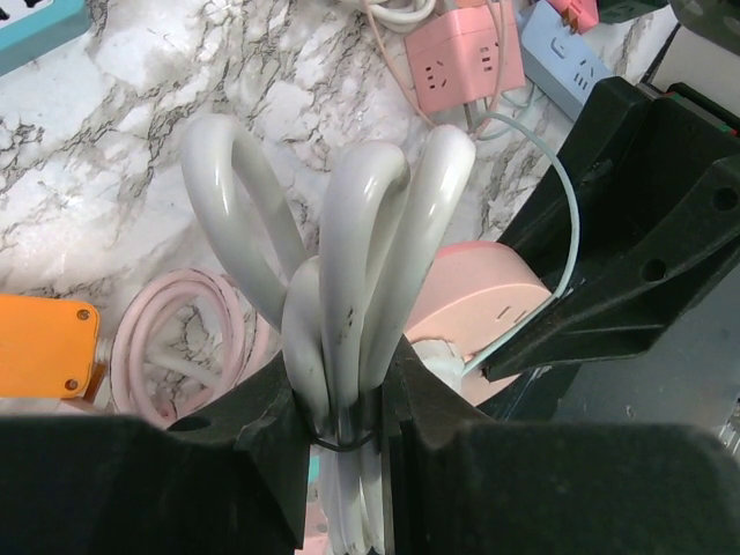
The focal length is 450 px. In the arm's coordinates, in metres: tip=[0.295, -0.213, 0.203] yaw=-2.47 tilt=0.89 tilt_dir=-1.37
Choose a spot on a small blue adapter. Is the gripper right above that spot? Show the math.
Small blue adapter: pixel (35, 26)
Spot straight below the gripper: (233, 284)
Gap right in the image ≈ -0.097 m
Gap up in the image ≈ 0.135 m
Image right, in the arm's axes = (cos(yaw), sin(yaw)) = (cos(-2.47), sin(-2.47)) = (-0.783, -0.622)
Image up, in the arm's axes = (-sin(yaw), cos(yaw)) = (0.622, -0.783)
Move = gap right × image right + gap up × image up = -0.097 × (-0.783, -0.622) + 0.135 × (0.622, -0.783) = (0.160, -0.045) m
Goal = tip + move = (0.295, -0.213) + (0.160, -0.045) = (0.455, -0.258) m
Length of the move = √(0.160² + (-0.045)²) = 0.166 m
Lined up (within 0.02 m)? 0.166 ≥ 0.02, so no
